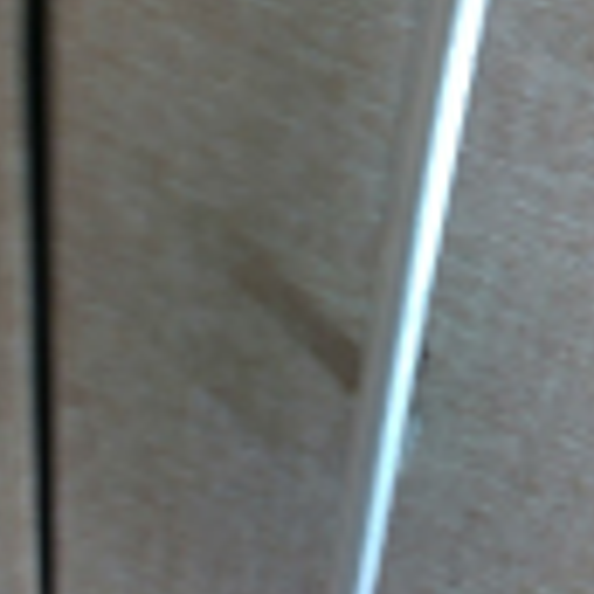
1. camera distance: the spot at (x=189, y=314) less than the spot at (x=286, y=100)? Yes or no?
No
2. Could you work out the distance between the spot at (x=286, y=100) and the spot at (x=473, y=431), in inches? Answer in a sentence.
They're about 3.0 inches apart.
3. Which one is more in the foreground, the spot at (x=590, y=10) or the spot at (x=176, y=93)? Tell me briefly.
Going with the spot at (x=590, y=10).
4. Measure the spot at (x=528, y=203) to the spot at (x=590, y=10), straight line. I need it in inches. Answer in a sentence.
It's about 1.3 inches.
5. How far does the spot at (x=259, y=24) lie from the point of view of this shot, in inches? Answer in a sentence.
It's 7.4 inches away.
6. Could you tell me how far apart the spot at (x=176, y=93) and the spot at (x=259, y=24) really are, in inches? Tell me briefly.
Straight line: 1.0 inches.
